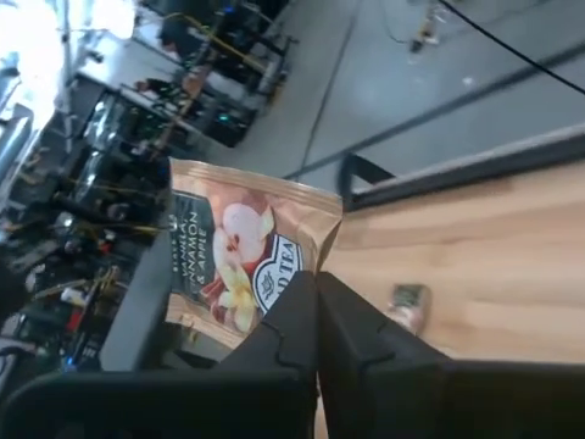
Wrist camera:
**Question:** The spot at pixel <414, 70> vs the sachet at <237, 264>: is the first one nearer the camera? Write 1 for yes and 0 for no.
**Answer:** 0

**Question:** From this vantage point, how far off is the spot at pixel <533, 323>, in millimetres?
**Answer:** 332

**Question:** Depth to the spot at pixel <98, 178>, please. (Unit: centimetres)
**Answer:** 498.8

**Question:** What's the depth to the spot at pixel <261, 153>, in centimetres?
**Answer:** 439.9

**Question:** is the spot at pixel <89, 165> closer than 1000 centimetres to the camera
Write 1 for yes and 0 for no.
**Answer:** 1

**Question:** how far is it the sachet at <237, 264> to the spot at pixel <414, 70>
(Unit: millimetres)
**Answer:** 2546

